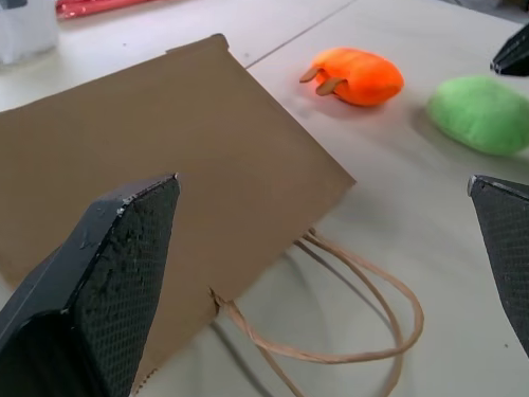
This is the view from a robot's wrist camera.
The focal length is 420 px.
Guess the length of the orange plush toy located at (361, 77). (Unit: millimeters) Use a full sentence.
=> In real life, the orange plush toy located at (361, 77) is about 85 millimeters long.
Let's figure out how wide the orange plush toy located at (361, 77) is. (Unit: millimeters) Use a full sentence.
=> A grasp on the orange plush toy located at (361, 77) requires a jaw opening of about 48 millimeters.
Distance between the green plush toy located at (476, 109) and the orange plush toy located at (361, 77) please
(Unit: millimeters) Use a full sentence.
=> A straight line from the green plush toy located at (476, 109) to the orange plush toy located at (361, 77) would be 100 millimeters long.
